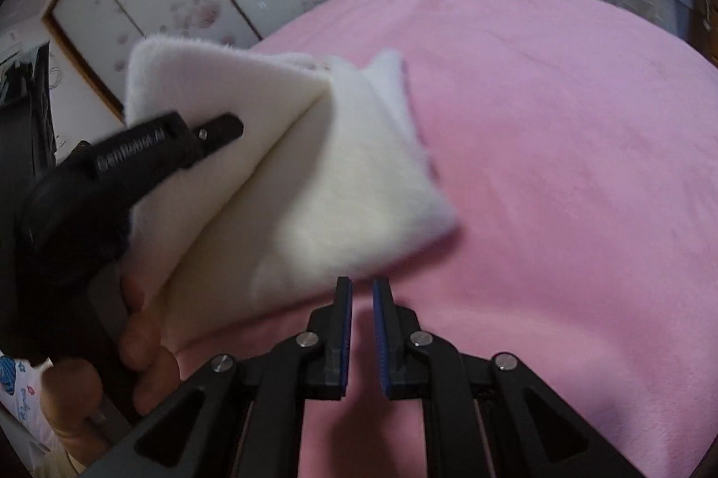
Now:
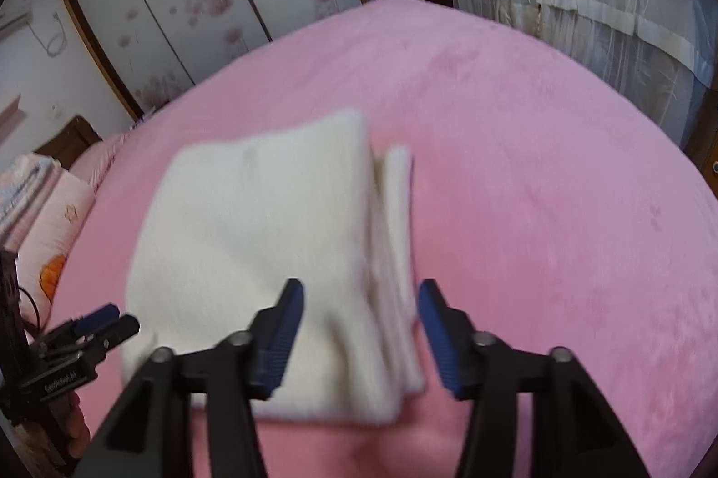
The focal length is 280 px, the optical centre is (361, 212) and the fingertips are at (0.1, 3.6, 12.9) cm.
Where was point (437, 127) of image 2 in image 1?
[429, 37]
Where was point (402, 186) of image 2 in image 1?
[398, 71]
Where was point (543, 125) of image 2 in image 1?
[529, 18]
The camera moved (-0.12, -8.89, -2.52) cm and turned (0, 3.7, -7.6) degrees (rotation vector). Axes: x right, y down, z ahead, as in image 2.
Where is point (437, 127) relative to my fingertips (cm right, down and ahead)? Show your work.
Match in image 1: (429, 37)
Lens distortion: too large to triangulate
Estimated depth ~ 28.6 cm
Right of the camera ~ 8.3 cm
Down from the camera ~ -9.2 cm
Offset = (right, down, depth) - fingertips = (8.3, -9.2, 28.6) - (0.1, 3.6, 12.9) = (8.2, -12.8, 15.7) cm
Between the fingers? no
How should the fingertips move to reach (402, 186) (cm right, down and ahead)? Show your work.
Match in image 1: (398, 71)
Lens distortion: too large to triangulate
Estimated depth ~ 23.4 cm
Right of the camera = (x - centre x) * depth / focal length = (402 - 361) * 23.4 / 280 = 3.4 cm
Down from the camera = (y - centre y) * depth / focal length = (186 - 212) * 23.4 / 280 = -2.2 cm
Offset = (right, down, depth) - fingertips = (3.4, -2.2, 23.4) - (0.1, 3.6, 12.9) = (3.3, -5.8, 10.5) cm
Between the fingers? no
